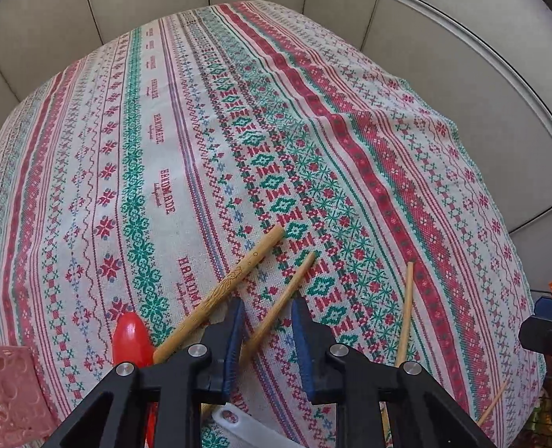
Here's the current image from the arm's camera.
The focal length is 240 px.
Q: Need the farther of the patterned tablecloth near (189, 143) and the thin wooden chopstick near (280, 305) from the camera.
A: the patterned tablecloth
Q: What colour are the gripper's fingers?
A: The gripper's fingers are black.
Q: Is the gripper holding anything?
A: No, its fingers are open and not gripping anything.
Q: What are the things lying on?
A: They are lying on a cloth with rows of decorative patterns.
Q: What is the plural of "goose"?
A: Geese
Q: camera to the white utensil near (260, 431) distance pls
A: 97 millimetres
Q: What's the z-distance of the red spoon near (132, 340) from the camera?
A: 102 millimetres
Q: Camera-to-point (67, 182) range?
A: 153 millimetres
